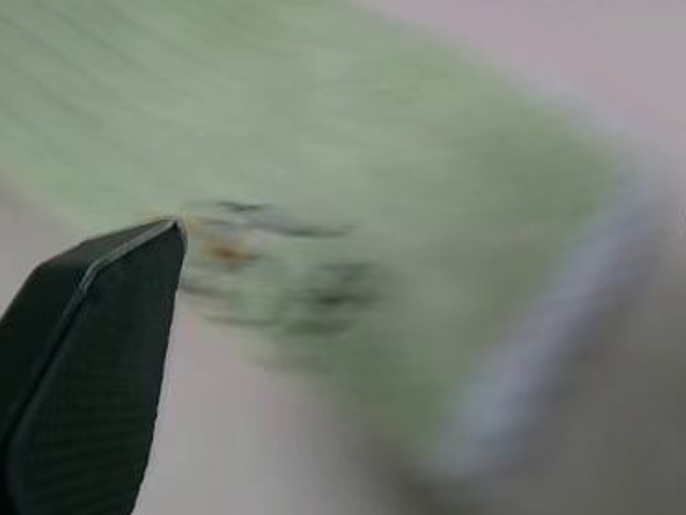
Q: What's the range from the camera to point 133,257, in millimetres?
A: It's about 83 millimetres away.
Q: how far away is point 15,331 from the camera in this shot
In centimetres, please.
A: Somewhere near 7 centimetres.
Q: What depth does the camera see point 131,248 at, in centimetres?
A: Approximately 8 centimetres.
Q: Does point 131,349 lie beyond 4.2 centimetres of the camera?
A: yes
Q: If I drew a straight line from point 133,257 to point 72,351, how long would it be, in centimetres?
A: The distance is about 2 centimetres.
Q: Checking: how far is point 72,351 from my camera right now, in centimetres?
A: The depth is 7 centimetres.
